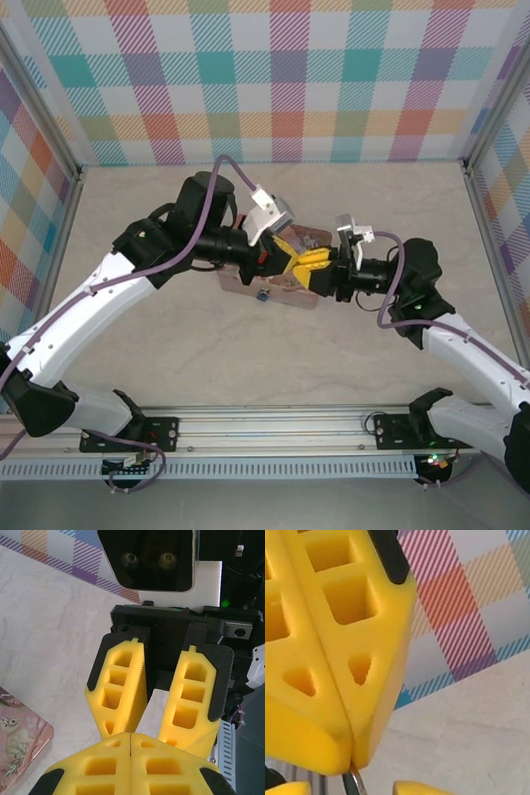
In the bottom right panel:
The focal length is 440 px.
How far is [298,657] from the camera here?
0.079 m

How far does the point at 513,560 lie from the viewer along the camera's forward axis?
2.504ft

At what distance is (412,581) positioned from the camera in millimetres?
92

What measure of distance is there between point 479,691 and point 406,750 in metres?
0.152

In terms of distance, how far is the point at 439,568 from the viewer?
29.25 inches

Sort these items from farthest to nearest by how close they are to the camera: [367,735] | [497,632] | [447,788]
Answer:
[497,632] > [447,788] > [367,735]

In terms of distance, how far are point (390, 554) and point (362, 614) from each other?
0.56 inches

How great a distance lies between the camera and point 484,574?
2.503 ft

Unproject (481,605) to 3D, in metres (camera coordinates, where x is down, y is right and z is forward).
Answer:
(-0.100, 0.146, 0.784)

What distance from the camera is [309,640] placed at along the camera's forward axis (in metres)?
0.081

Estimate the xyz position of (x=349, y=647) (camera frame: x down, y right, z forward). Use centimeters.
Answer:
(-0.3, -0.9, 8.3)

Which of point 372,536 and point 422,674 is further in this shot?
point 422,674

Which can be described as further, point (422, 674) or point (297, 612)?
point (422, 674)

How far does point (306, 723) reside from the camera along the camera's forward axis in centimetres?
7.6

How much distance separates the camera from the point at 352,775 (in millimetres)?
86

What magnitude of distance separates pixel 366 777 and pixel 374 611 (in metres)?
0.564

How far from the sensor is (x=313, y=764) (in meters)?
0.084

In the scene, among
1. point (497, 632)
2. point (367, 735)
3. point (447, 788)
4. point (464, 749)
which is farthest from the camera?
point (497, 632)

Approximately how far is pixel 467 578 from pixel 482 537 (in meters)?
0.072

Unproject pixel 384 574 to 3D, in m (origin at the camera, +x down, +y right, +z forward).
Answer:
(-0.018, -0.003, 0.091)

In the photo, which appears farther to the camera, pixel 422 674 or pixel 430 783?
pixel 422 674

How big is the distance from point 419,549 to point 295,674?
2.215 feet
